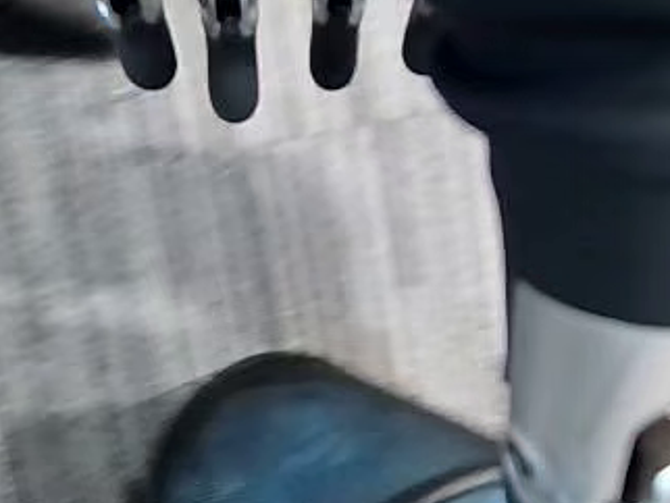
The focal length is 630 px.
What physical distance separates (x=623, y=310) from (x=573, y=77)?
2.3 cm

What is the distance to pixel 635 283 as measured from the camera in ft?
0.191

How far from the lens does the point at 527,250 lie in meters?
0.065

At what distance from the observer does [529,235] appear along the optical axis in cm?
6.3

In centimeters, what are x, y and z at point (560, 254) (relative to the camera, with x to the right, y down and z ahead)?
(2.2, 0.0, 6.1)

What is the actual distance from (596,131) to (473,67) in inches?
0.51

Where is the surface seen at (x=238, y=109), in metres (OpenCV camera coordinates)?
(-0.027, -0.040, 0.172)

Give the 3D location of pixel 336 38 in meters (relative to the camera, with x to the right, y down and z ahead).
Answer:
(0.000, -0.056, 0.162)

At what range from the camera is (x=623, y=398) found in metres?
0.067

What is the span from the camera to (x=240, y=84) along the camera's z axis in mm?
166

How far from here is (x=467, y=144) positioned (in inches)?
18.54

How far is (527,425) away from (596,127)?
0.040 m

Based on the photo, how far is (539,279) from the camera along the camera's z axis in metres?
0.065

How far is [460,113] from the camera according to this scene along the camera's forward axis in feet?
0.208

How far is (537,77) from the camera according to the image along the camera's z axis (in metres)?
0.053
